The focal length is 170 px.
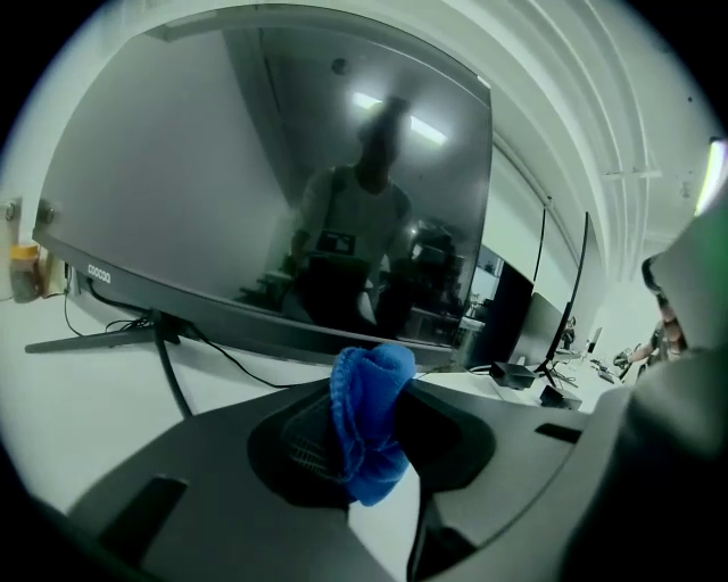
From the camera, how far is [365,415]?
0.269 feet

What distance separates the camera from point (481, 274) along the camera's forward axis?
0.681m

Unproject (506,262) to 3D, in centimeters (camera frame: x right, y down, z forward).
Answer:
(70.1, -15.2, 71.1)

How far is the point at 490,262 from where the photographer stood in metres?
0.684

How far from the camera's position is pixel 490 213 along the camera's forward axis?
633mm

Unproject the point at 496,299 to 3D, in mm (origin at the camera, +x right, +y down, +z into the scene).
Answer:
(656, 36, 745)

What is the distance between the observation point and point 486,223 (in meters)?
0.631

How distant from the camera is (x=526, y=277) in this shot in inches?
31.48

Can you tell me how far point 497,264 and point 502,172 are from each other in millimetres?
483

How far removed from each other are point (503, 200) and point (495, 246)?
0.821ft

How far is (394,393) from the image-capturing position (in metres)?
0.083

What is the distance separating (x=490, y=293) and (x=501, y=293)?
8.9 cm

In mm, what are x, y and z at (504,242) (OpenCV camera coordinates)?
(673, -243, 688)

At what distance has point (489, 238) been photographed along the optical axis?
2.135 ft

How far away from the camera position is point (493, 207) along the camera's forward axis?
2.077 feet
